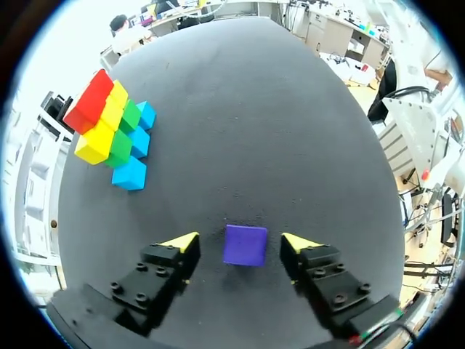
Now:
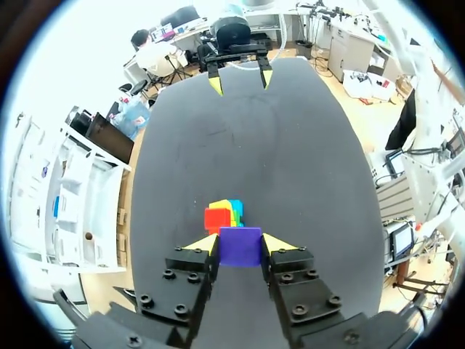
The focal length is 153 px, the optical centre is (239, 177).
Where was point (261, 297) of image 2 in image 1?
hidden
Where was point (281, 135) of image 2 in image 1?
[221, 53]
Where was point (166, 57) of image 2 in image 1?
[140, 41]
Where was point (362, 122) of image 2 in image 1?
hidden
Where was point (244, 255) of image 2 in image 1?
moved
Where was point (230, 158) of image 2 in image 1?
[158, 79]
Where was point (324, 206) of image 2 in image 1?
[277, 106]
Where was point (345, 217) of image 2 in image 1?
[318, 123]
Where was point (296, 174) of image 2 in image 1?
[233, 77]
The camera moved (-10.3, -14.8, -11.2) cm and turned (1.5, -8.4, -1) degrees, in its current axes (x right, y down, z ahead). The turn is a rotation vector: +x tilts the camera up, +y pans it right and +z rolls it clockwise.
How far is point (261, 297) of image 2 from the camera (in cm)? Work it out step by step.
Match in image 1: hidden, so can't triangulate
Depth by eye ≈ 24.5 cm
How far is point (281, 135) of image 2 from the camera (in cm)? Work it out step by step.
Match in image 1: (221, 53)
Lens distortion: too large to triangulate
Depth by eye ≈ 36.2 cm
